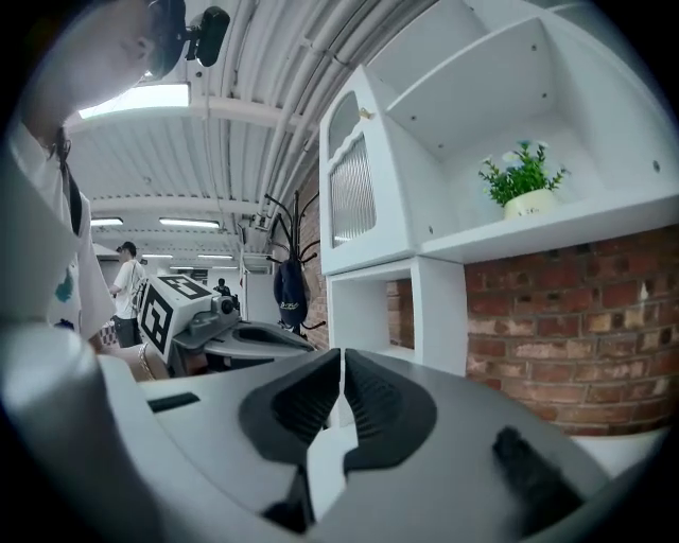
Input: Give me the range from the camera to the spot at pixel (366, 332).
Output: 0.492 meters from the camera.
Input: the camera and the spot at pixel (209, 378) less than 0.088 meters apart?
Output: yes
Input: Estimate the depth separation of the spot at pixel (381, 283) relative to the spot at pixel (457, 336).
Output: 0.272 meters more distance.
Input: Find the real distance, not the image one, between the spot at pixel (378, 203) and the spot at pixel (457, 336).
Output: About 0.318 meters apart.
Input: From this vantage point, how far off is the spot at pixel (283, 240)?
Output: That's 2.587 meters.
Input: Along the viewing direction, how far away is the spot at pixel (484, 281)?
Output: About 0.352 meters.
